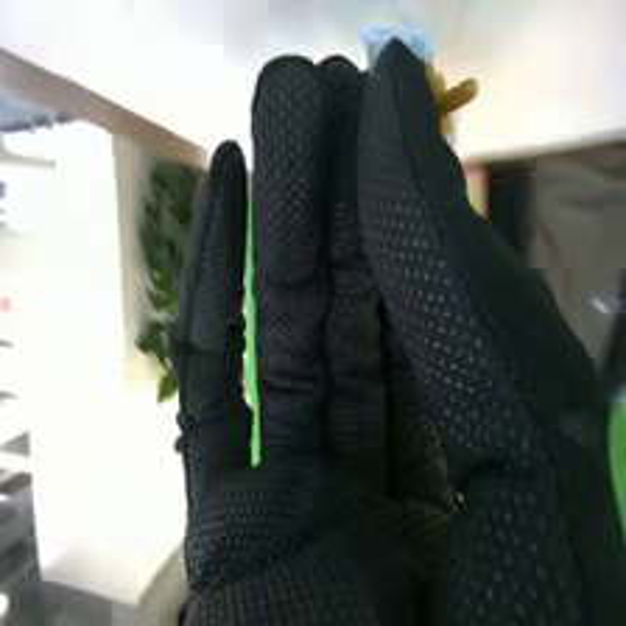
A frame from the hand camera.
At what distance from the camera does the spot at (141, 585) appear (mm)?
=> 2815 millimetres
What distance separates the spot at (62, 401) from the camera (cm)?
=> 283.4 centimetres
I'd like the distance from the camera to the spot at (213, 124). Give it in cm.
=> 16.4 centimetres
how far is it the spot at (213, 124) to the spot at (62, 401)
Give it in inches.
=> 138.7 inches
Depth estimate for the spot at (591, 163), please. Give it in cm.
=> 59.7 centimetres
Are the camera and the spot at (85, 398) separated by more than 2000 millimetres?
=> yes
